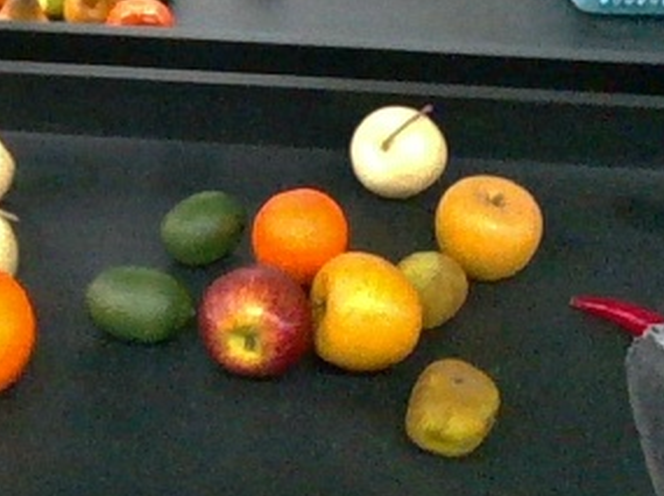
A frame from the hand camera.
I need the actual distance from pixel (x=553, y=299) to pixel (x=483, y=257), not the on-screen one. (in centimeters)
6.7 cm

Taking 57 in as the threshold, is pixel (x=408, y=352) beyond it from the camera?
No

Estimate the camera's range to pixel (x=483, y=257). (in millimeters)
815 mm

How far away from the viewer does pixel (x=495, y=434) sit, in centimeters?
69.3 cm

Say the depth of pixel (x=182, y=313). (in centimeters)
71.9 cm

